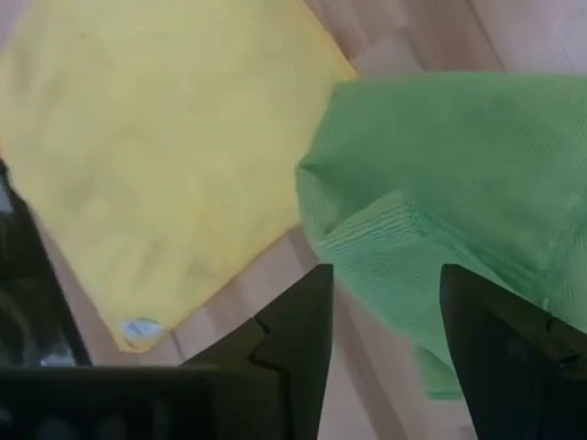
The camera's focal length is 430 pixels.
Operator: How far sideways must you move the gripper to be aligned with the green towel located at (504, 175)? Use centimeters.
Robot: right by 7.7 centimeters
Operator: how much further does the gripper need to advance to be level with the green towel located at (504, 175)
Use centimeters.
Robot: 13.3 centimeters
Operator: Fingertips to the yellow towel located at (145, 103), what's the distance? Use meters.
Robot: 0.281 meters
